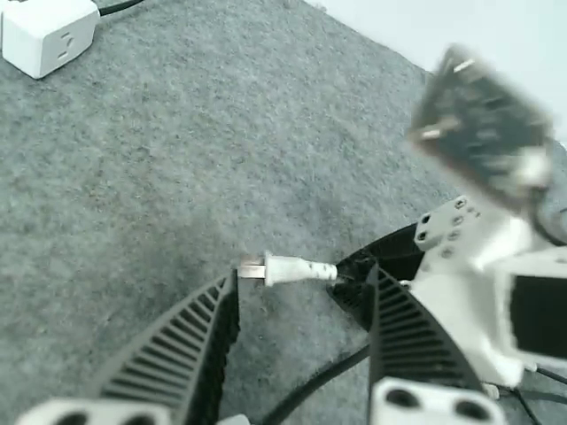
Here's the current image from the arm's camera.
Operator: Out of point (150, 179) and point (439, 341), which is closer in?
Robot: point (439, 341)
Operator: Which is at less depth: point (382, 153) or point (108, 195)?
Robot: point (108, 195)
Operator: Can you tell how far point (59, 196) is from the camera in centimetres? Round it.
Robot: 16 cm
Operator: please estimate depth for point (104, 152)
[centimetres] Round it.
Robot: 17 cm
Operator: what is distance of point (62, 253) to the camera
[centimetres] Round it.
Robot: 15 cm
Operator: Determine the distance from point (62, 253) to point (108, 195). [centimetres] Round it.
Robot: 3 cm
